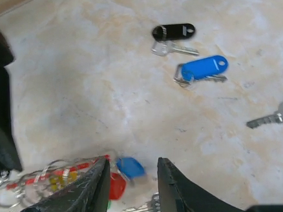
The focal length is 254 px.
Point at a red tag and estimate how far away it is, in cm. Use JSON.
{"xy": [117, 185], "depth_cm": 24.2}
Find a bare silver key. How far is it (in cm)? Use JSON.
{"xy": [141, 210], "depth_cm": 23.6}
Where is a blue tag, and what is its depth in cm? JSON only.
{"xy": [128, 167], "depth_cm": 24.7}
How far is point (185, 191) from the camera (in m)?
0.09
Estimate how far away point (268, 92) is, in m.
0.24
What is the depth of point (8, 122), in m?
0.17
